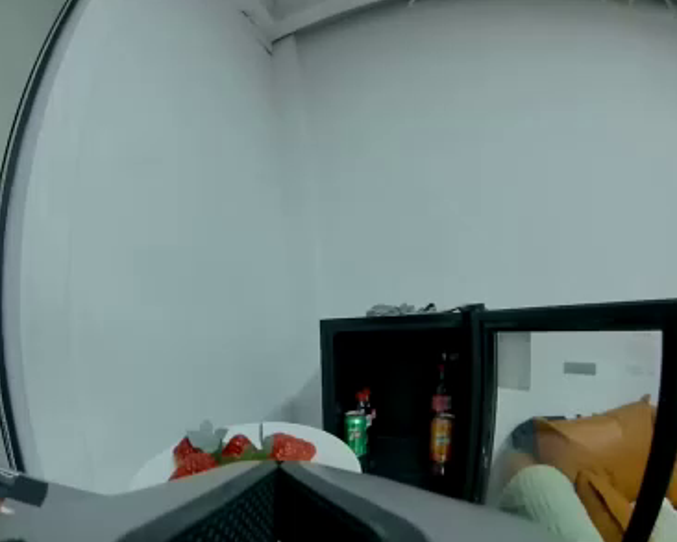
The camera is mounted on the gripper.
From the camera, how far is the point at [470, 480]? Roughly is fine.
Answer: Roughly 49 centimeters.
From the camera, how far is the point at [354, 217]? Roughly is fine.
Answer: Roughly 120 centimeters.
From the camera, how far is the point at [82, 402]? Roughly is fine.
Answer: Roughly 35 centimeters.
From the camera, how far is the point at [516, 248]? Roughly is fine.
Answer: Roughly 98 centimeters.
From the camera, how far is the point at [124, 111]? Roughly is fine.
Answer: Roughly 55 centimeters.
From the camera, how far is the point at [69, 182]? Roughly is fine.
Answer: Roughly 41 centimeters.
